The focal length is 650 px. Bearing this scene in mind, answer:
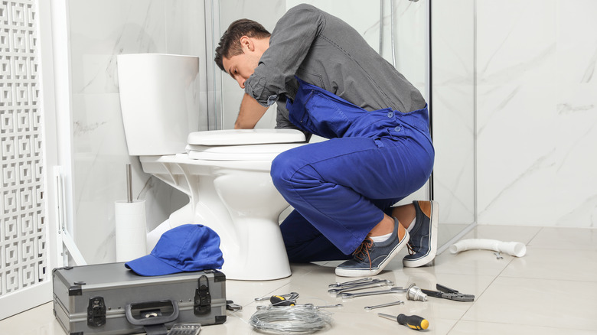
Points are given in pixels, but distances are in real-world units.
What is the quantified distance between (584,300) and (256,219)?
3.05 feet

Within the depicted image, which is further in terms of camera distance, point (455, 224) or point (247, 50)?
point (455, 224)

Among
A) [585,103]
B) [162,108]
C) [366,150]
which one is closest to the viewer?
[366,150]

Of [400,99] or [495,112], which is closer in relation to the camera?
[400,99]

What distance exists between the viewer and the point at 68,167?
6.20 feet

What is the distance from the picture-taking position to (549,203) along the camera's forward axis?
2.72 metres

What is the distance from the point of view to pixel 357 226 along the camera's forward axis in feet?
6.30

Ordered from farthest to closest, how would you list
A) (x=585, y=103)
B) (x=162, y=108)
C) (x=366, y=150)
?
(x=585, y=103), (x=162, y=108), (x=366, y=150)

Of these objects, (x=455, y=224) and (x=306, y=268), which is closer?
(x=306, y=268)

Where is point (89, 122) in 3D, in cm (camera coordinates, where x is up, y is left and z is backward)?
(14, 64, -199)

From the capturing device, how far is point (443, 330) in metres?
1.43

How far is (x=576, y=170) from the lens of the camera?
2660 mm

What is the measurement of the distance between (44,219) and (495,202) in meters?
1.84

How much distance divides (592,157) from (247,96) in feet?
4.61

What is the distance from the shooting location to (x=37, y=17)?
178 centimetres

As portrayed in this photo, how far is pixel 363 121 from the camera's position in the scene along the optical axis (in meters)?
1.92

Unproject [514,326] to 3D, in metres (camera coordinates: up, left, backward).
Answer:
(-0.35, -0.48, -1.44)

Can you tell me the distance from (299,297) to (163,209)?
2.77ft

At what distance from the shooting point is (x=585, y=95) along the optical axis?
262 cm

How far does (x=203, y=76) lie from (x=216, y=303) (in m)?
1.30

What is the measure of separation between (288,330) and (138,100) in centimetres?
102

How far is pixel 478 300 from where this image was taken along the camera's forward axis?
1659 mm

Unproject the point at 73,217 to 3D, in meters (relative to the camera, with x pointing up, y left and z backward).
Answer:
(-0.15, 0.66, -1.91)
